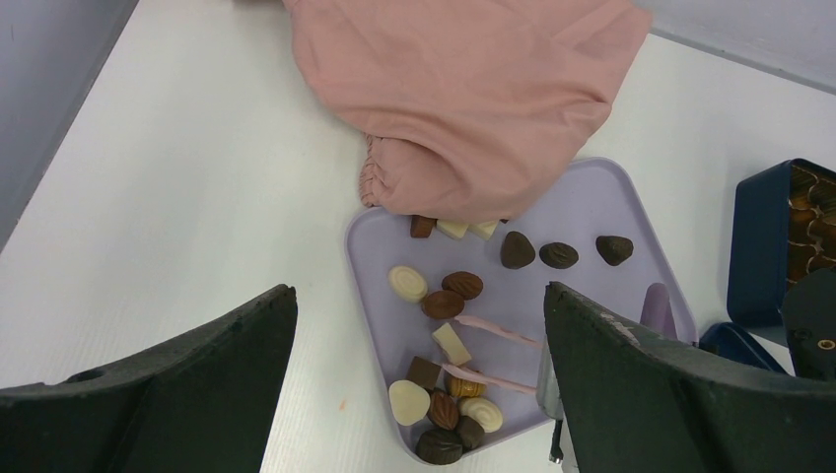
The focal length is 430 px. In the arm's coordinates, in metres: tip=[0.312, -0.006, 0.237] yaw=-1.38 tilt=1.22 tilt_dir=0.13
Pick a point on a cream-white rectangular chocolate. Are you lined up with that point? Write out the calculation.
Cream-white rectangular chocolate: pixel (445, 337)
Spot straight below the gripper: (373, 346)
Gap right in the picture ≈ 0.058 m
Gap up in the picture ≈ 0.007 m
Picture right, in the arm's axes = (cos(yaw), sin(yaw)) = (cos(-1.38), sin(-1.38)) = (0.190, -0.982)
Picture up, in the arm's axes = (-sin(yaw), cos(yaw)) = (0.982, 0.190)
Move = gap right × picture right + gap up × picture up = 0.058 × (0.190, -0.982) + 0.007 × (0.982, 0.190) = (0.018, -0.056) m
Target = tip + move = (0.312, -0.006) + (0.018, -0.056) = (0.330, -0.062) m
Distance to move = √(0.018² + (-0.056)²) = 0.059 m
Lined up (within 0.02 m)? 0.059 ≥ 0.02, so no
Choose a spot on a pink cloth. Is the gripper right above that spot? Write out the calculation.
Pink cloth: pixel (474, 83)
Spot straight below the gripper: (373, 346)
Gap right in the picture ≈ 0.084 m
Gap up in the picture ≈ 0.242 m
Picture right, in the arm's axes = (cos(yaw), sin(yaw)) = (cos(-1.38), sin(-1.38)) = (0.190, -0.982)
Picture up, in the arm's axes = (-sin(yaw), cos(yaw)) = (0.982, 0.190)
Move = gap right × picture right + gap up × picture up = 0.084 × (0.190, -0.982) + 0.242 × (0.982, 0.190) = (0.254, -0.037) m
Target = tip + move = (0.312, -0.006) + (0.254, -0.037) = (0.566, -0.043) m
Distance to move = √(0.254² + (-0.037)²) = 0.257 m
Lined up (within 0.02 m)? 0.257 ≥ 0.02, so no
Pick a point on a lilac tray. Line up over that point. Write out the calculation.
Lilac tray: pixel (591, 207)
Spot straight below the gripper: (373, 346)
Gap right in the picture ≈ 0.219 m
Gap up in the picture ≈ 0.142 m
Picture right, in the arm's axes = (cos(yaw), sin(yaw)) = (cos(-1.38), sin(-1.38)) = (0.190, -0.982)
Picture up, in the arm's axes = (-sin(yaw), cos(yaw)) = (0.982, 0.190)
Move = gap right × picture right + gap up × picture up = 0.219 × (0.190, -0.982) + 0.142 × (0.982, 0.190) = (0.181, -0.188) m
Target = tip + move = (0.312, -0.006) + (0.181, -0.188) = (0.493, -0.194) m
Distance to move = √(0.181² + (-0.188)²) = 0.261 m
Lined up before the move (within 0.02 m)? 0.261 ≥ 0.02, so no
